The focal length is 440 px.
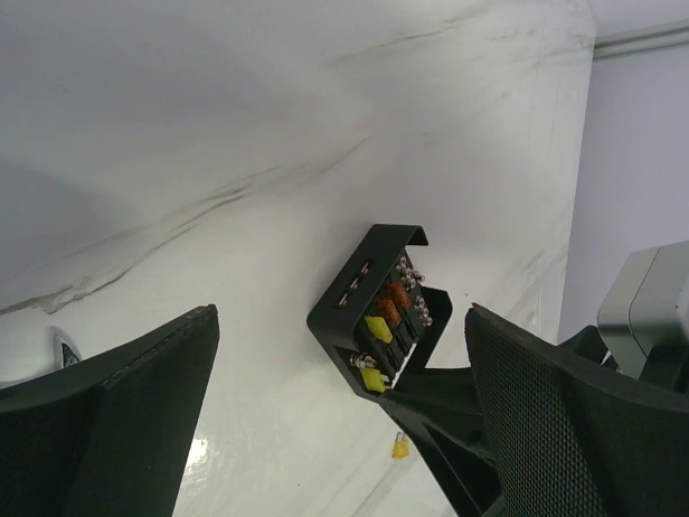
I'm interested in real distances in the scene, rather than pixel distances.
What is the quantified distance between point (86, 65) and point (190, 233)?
7.1cm

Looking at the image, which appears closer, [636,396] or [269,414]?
[636,396]

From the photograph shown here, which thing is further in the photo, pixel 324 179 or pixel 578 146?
pixel 578 146

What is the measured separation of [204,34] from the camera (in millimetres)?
182

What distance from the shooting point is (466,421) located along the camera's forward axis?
196 millimetres

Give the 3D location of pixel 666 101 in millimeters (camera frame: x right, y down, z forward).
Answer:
(502, -245, 679)

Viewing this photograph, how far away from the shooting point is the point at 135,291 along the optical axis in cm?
17.1

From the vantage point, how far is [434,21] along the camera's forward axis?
319mm

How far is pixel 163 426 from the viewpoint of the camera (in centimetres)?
10.6

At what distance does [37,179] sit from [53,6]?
56mm

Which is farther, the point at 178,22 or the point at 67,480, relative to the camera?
the point at 178,22

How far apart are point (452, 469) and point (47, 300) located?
19.3cm

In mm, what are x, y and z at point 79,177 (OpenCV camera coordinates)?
(-93, -28, 152)

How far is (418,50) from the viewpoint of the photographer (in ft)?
1.009

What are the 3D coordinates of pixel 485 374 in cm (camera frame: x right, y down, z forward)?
(4.2, 3.4, 13.0)

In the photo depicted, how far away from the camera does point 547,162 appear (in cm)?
56.2

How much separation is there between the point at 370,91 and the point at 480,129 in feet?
0.548

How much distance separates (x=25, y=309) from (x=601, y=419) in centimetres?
16.5

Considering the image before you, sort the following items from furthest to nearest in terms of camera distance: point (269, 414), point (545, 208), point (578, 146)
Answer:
point (578, 146) → point (545, 208) → point (269, 414)

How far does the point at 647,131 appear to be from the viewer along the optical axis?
69.1 cm

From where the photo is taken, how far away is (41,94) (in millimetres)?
140

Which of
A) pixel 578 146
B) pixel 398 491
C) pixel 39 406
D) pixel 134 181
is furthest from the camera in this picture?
pixel 578 146

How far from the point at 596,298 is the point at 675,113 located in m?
0.307
